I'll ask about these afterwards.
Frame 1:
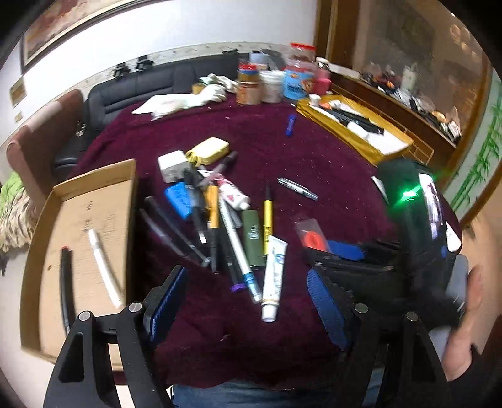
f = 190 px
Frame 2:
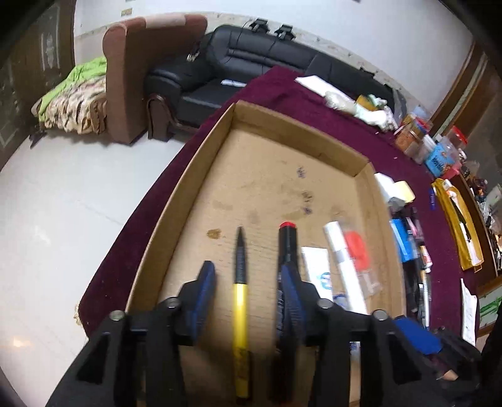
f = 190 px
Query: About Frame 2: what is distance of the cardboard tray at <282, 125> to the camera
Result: 22.3 centimetres.
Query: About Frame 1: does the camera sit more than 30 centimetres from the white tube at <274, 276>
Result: No.
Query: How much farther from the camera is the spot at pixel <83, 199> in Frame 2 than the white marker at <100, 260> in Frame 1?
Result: 66.8 centimetres.
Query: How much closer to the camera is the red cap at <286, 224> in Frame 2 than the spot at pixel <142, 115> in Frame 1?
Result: 37.2 centimetres.
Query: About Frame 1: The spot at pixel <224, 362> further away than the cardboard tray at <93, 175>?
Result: No.
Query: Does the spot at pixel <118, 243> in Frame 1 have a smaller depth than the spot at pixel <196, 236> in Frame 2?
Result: No.
